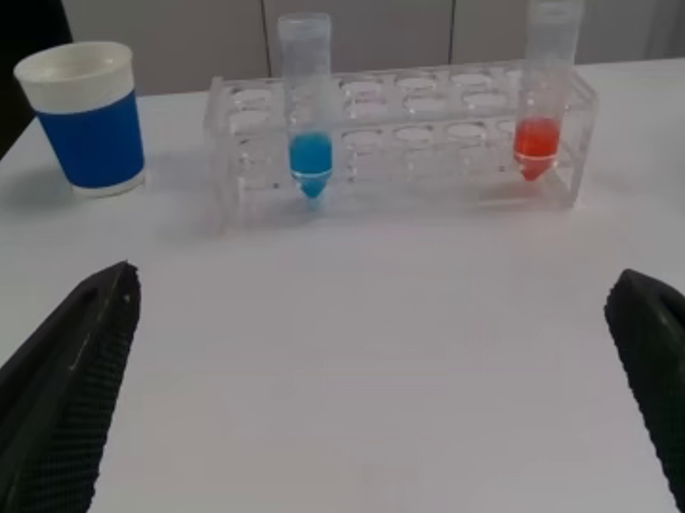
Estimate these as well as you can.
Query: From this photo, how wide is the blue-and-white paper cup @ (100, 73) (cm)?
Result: 6.2 centimeters
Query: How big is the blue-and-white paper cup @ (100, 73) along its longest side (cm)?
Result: 10.6 centimeters
